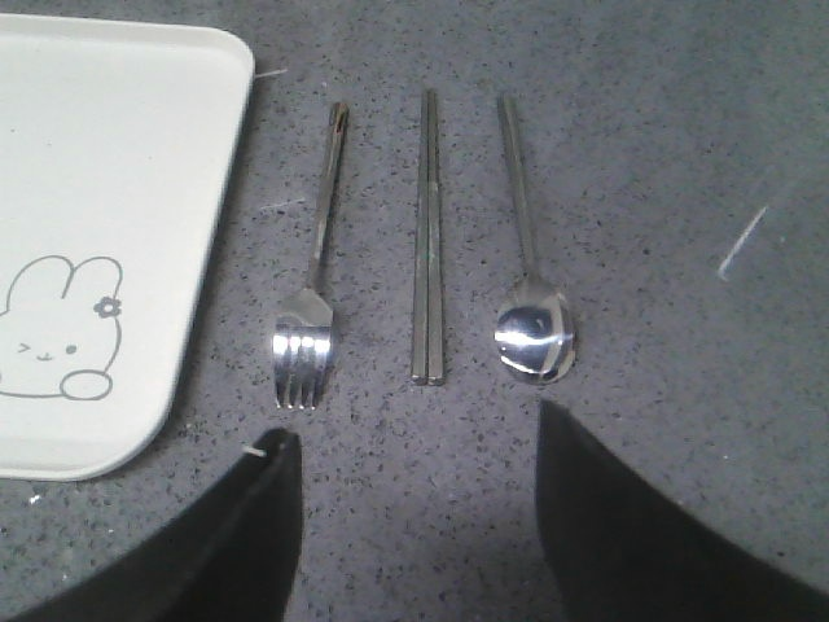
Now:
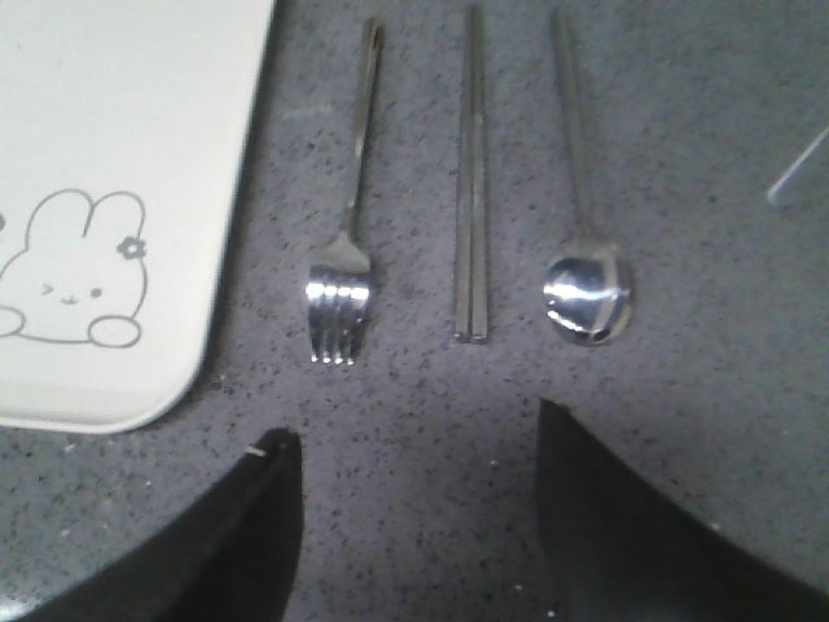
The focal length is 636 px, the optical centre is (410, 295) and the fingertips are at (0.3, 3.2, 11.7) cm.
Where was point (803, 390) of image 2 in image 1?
[739, 418]
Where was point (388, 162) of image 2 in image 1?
[351, 225]
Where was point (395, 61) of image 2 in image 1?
[359, 139]
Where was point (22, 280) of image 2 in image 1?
[1, 340]
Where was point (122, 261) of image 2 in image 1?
[98, 319]
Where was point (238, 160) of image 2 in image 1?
[213, 222]
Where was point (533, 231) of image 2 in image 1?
[484, 282]
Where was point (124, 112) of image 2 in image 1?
[108, 187]
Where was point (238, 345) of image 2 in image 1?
[206, 394]
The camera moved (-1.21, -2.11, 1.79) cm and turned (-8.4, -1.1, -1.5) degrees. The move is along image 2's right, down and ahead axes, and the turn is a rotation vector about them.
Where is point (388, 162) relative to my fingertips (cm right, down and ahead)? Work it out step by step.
In image 1: (351, 225)
Lens distortion: small
With the camera's turn undone = (351, 225) rotated by (8.4, 1.1, 1.5) degrees = (365, 127)
Disparity in y = 127 - 162 = -35 px
Pixels from centre = 127 - 295 = -168 px
Depth = (focal length * move down - pixels from centre * move ahead) / disparity = (636 * (-2.11) - (-168) * 1.79) / (-35) = (-1341.96 - (-300.72)) / (-35) = -1041.24 / (-35) = 29.7 cm
Right of the camera = (x - centre x) * depth / focal length = (388 - 410) * 29.7 / 636 = -1.0 cm
Down from the camera = (y - centre y) * depth / focal length = (162 - 295) * 29.7 / 636 = -6.2 cm
Offset = (right, down, depth) - fingertips = (-1.0, -6.2, 29.7) - (0.3, 3.2, 11.7) = (-1.3, -9.4, 18.0) cm
Would closing now pinch that exact spot? no
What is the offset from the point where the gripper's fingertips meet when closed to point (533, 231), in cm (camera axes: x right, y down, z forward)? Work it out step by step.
In image 1: (484, 282)
Lens distortion: small
With the camera's turn undone = (484, 282) rotated by (8.4, 1.1, 1.5) degrees = (499, 190)
Disparity in y = 190 - 231 = -41 px
Pixels from centre = 190 - 295 = -105 px
Depth = (focal length * move down - pixels from centre * move ahead) / disparity = (636 * (-2.11) - (-105) * 1.79) / (-41) = (-1341.96 - (-187.95)) / (-41) = -1154.01 / (-41) = 28.1 cm
Right of the camera = (x - centre x) * depth / focal length = (533 - 410) * 28.1 / 636 = 5.4 cm
Down from the camera = (y - centre y) * depth / focal length = (231 - 295) * 28.1 / 636 = -2.8 cm
Offset = (right, down, depth) - fingertips = (5.4, -2.8, 28.1) - (0.3, 3.2, 11.7) = (5.1, -6.0, 16.4) cm
Would closing now pinch that exact spot? no
